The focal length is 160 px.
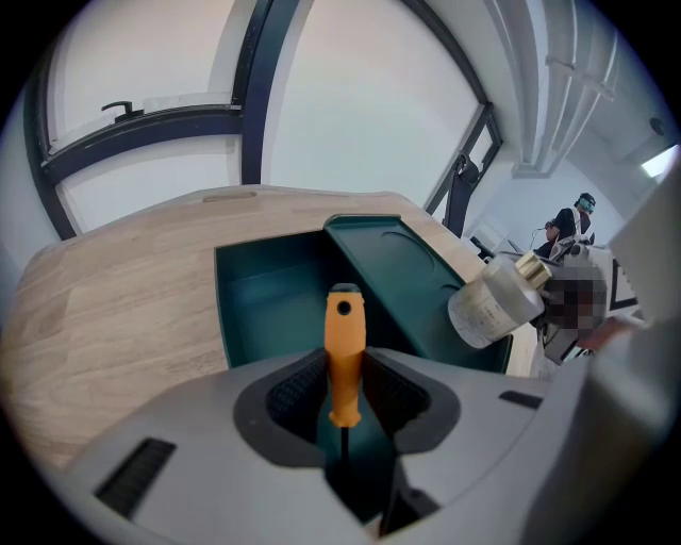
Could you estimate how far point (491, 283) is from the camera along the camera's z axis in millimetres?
99

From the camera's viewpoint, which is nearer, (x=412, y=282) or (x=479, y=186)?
(x=412, y=282)

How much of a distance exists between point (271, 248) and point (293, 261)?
0.03m

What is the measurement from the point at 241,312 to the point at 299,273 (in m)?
0.08

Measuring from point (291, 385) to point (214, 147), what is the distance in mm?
731

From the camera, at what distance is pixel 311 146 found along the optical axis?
1.982 feet

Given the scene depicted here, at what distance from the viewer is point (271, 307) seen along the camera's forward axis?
158 millimetres

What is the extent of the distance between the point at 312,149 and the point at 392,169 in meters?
0.58

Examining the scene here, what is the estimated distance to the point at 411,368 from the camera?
0.07m

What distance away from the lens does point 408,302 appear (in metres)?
0.13

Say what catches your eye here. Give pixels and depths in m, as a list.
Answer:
- screwdriver (346, 347): 0.102 m

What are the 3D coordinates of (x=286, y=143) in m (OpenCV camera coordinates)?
(-0.225, -0.536, 0.542)

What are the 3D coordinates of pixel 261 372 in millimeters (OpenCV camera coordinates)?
(-39, 49, 66)

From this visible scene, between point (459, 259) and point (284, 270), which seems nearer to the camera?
point (284, 270)

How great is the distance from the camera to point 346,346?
10.2 centimetres

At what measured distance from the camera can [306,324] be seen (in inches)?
6.20

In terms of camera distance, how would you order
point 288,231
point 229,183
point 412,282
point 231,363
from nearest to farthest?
point 231,363, point 412,282, point 288,231, point 229,183

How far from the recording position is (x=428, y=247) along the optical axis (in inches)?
8.12
